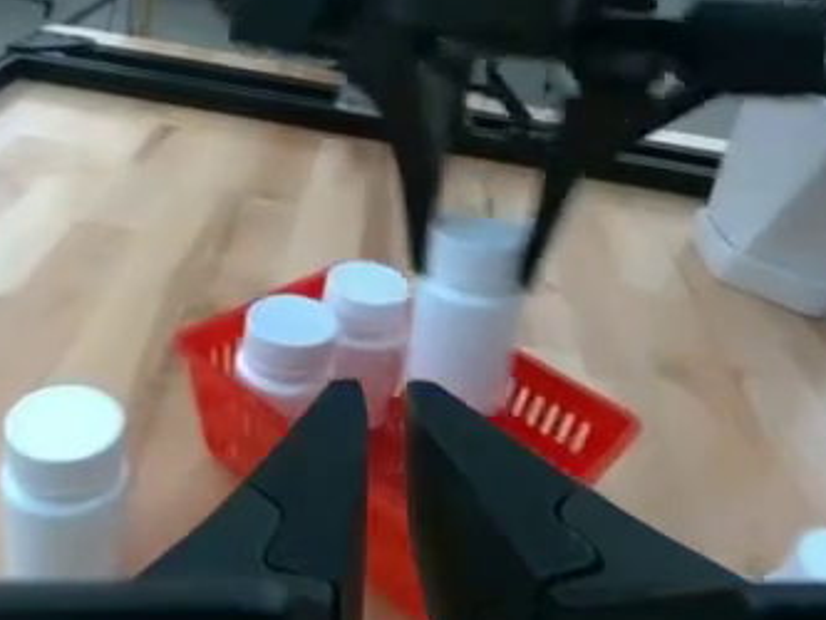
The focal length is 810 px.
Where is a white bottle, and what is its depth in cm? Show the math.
Location: (63, 469)
Opposite edges: (1, 482), (127, 482)
Size in the image = 127 - 1 = 126 px
Actual size ≈ 3.8 cm
Depth = focal length · actual size / size in the image = 810 · 3.8 / 126 = 24.4 cm
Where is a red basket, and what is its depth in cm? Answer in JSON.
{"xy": [569, 425], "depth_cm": 32.5}
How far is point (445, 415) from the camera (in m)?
0.092
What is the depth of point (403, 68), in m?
0.265
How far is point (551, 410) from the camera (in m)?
0.331
